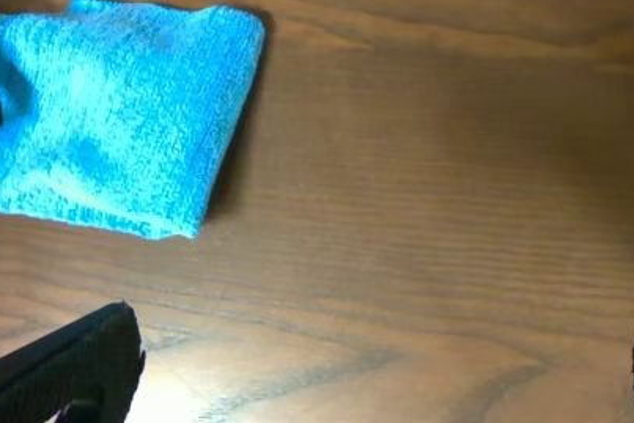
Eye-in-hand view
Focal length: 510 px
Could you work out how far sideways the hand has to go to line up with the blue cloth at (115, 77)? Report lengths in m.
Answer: 0.141 m to the left.
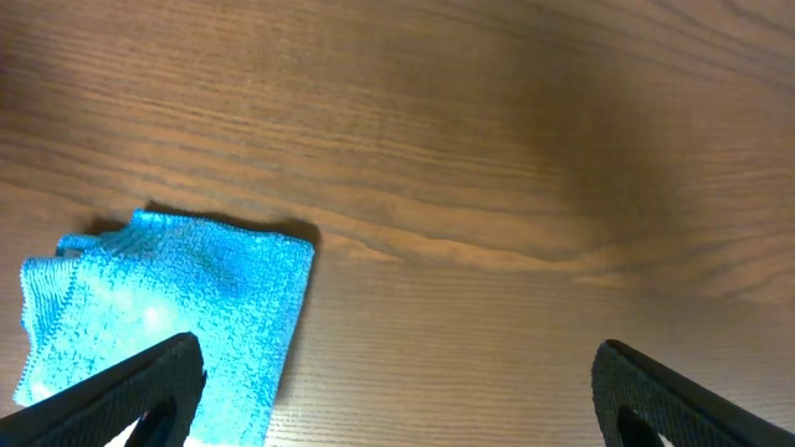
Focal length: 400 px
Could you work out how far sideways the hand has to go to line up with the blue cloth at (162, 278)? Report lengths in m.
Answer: 0.138 m to the left.
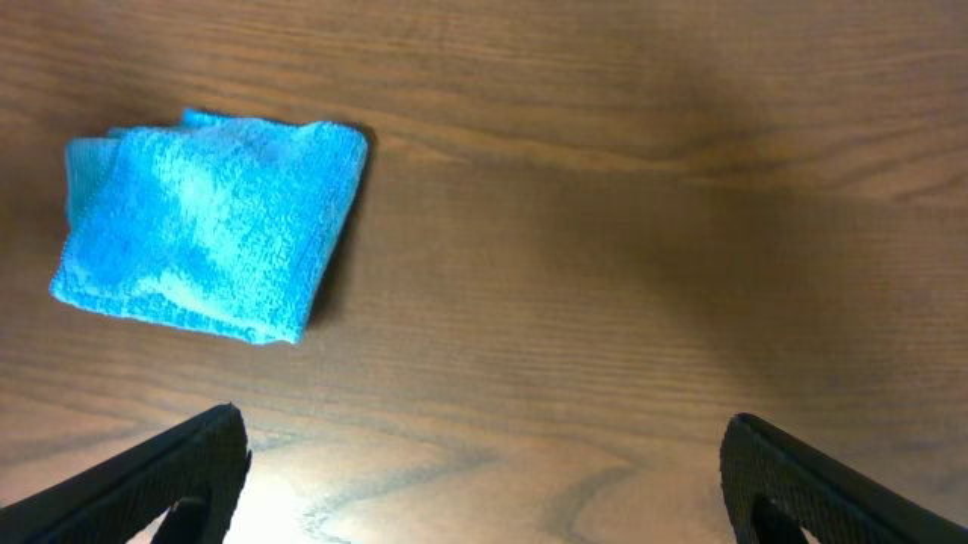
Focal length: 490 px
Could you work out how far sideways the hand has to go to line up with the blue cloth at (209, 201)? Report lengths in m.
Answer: 0.150 m to the left.
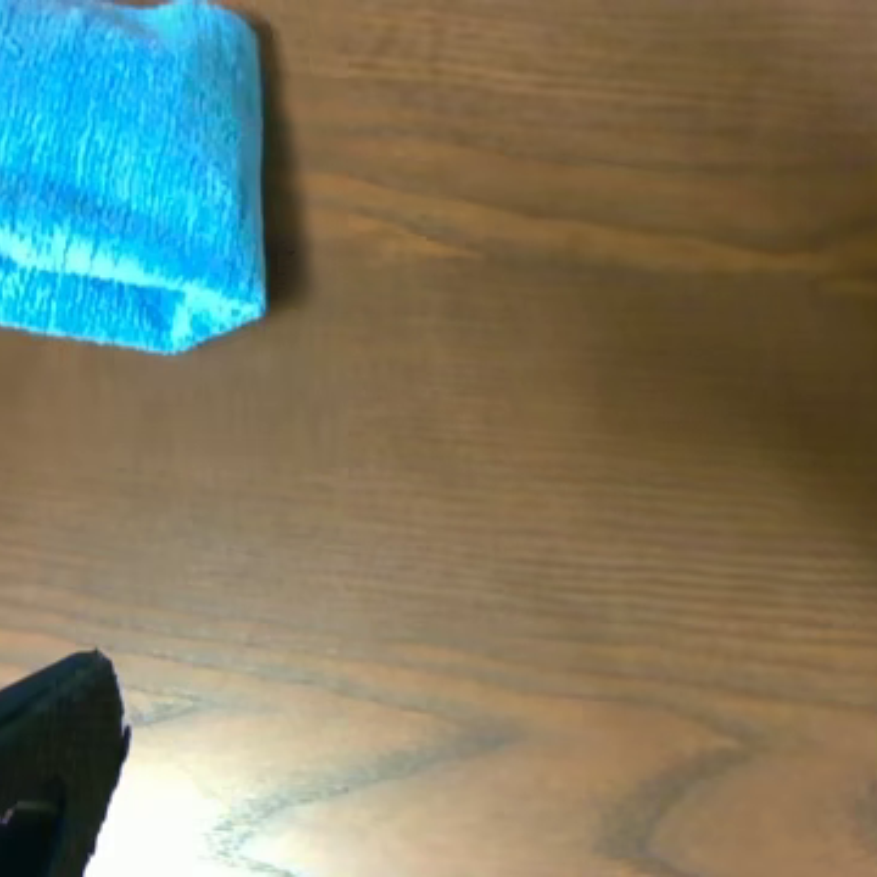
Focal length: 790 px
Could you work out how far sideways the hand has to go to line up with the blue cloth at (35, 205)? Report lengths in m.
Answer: 0.163 m to the left.
